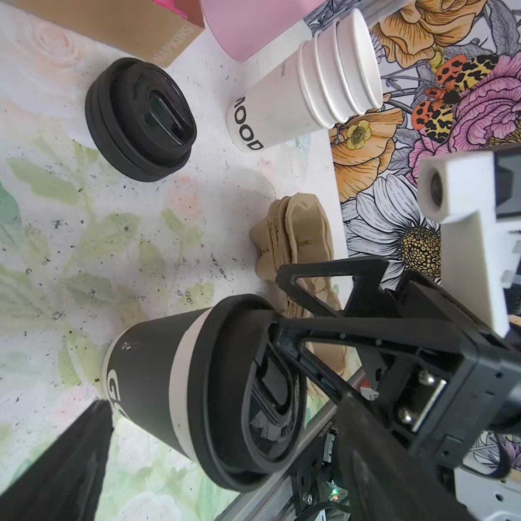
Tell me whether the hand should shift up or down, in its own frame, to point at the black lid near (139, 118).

Up

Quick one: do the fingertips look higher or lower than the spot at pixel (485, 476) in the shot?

Higher

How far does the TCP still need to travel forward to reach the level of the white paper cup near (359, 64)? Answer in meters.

0.239 meters

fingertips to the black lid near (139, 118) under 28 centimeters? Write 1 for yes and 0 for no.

1

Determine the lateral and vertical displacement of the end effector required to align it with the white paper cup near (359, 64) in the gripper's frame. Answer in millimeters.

Right by 117 millimeters, up by 111 millimeters

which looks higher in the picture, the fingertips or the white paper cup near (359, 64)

The white paper cup near (359, 64)

